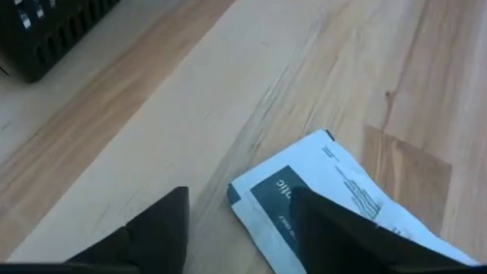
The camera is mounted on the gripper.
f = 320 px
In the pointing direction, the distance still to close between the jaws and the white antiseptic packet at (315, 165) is 2.3 cm.
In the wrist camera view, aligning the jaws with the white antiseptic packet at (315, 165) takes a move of 3.2 cm to the right and 0.4 cm up.
